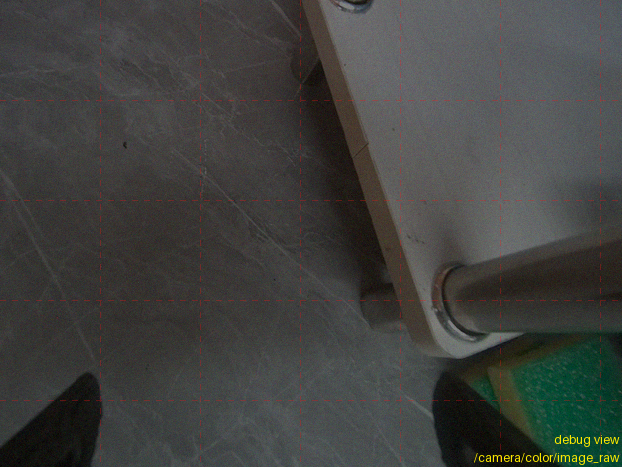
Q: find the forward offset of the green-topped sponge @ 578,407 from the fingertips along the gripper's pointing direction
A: About 4.5 centimeters.
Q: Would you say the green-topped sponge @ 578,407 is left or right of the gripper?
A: The answer is right.
